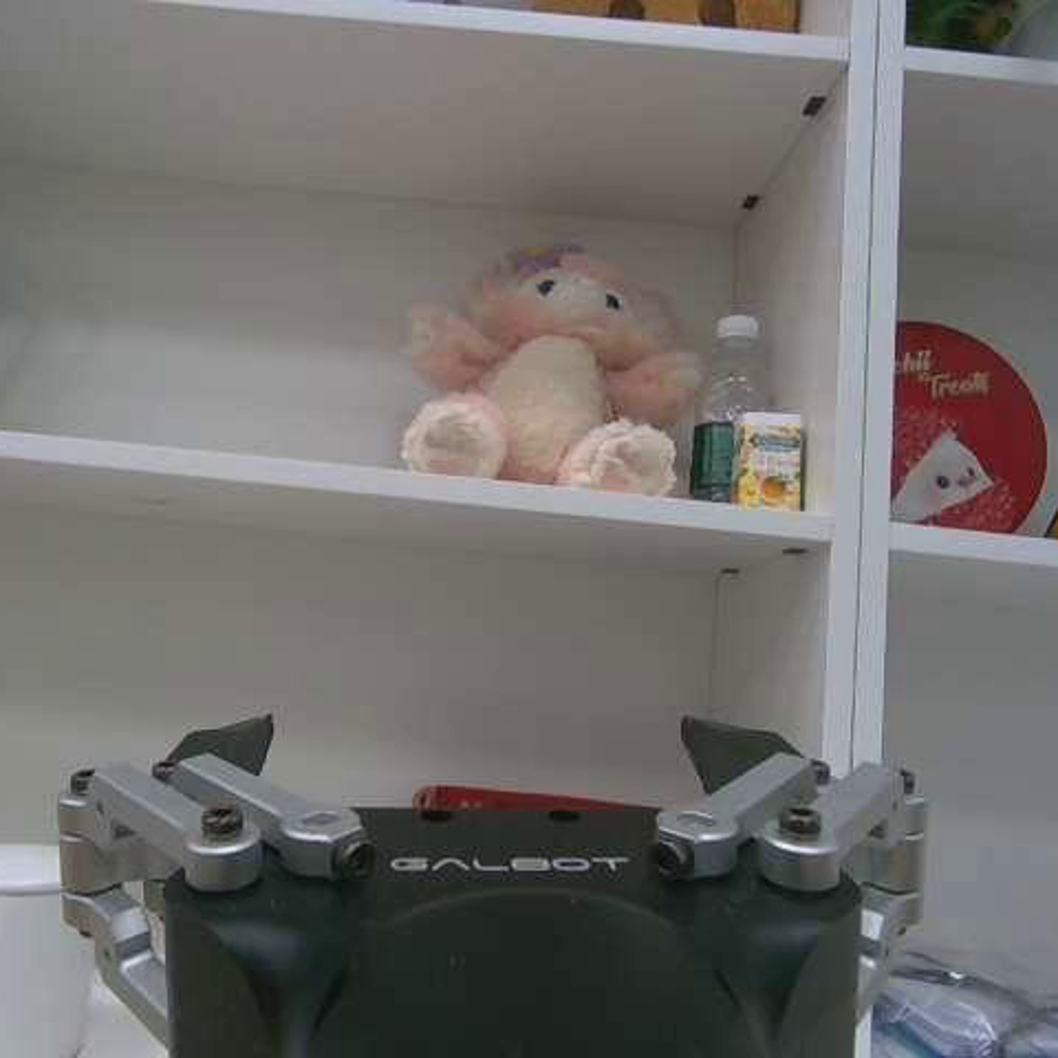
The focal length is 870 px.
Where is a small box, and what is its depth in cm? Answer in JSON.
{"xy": [768, 468], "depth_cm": 61.3}
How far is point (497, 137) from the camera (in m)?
0.73
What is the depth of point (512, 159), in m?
0.76
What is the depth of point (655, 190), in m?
0.79
